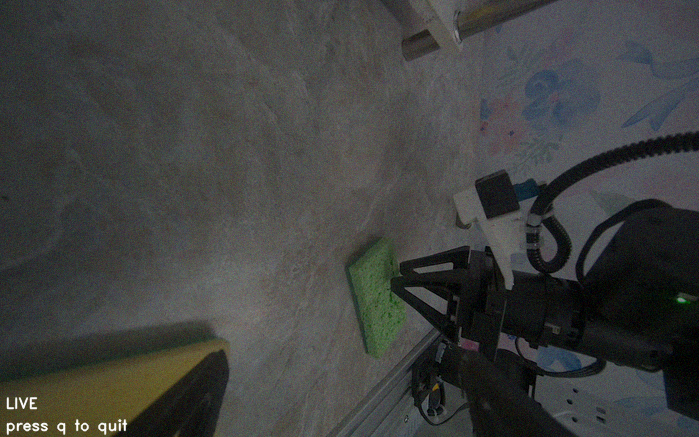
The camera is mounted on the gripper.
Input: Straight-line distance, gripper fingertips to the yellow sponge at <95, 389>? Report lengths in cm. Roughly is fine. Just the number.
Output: 11
